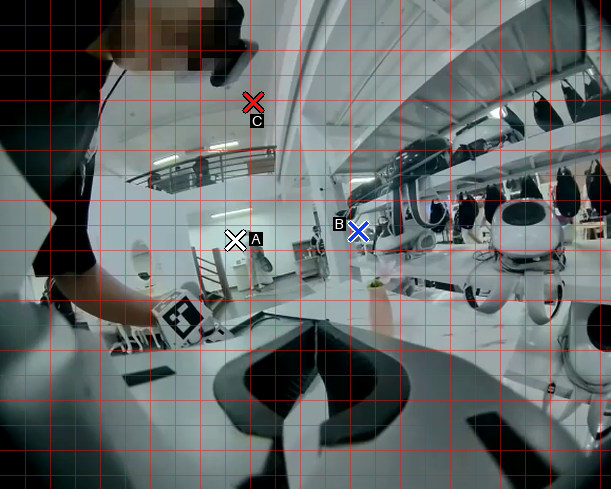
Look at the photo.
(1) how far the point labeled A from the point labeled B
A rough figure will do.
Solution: 4.3 meters
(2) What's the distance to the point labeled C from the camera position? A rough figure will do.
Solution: 4.1 meters
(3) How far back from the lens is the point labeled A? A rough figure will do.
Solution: 4.7 meters
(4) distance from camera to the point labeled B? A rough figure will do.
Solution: 5.9 meters
